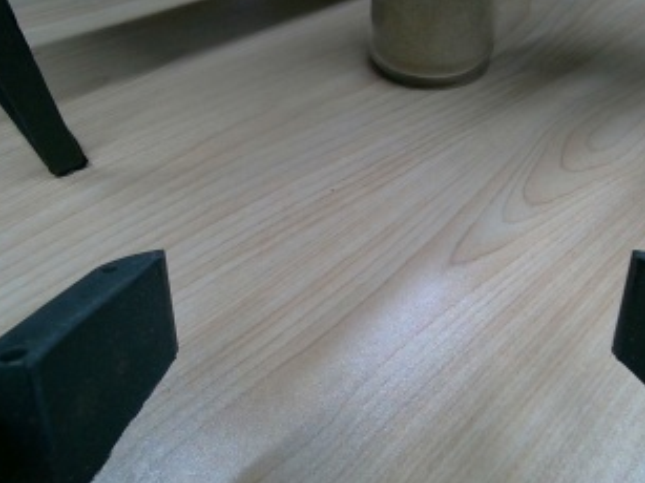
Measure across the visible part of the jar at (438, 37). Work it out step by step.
True span ~ 4.6 cm
Opposite edges: (370, 37), (492, 37)
Span in the image = 492 - 370 = 122 px
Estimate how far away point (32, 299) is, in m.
0.104
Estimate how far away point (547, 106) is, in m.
0.166
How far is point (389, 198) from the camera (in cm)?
13.0
